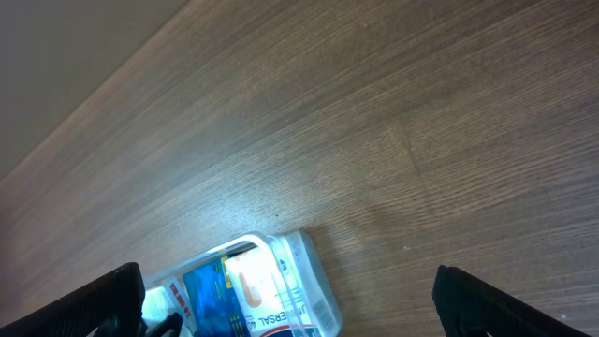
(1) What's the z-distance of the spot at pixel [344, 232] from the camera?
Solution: Approximately 30.8 centimeters.
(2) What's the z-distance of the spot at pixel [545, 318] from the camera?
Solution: Approximately 6.2 centimeters.
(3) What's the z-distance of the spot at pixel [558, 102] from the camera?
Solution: Approximately 23.5 centimeters.
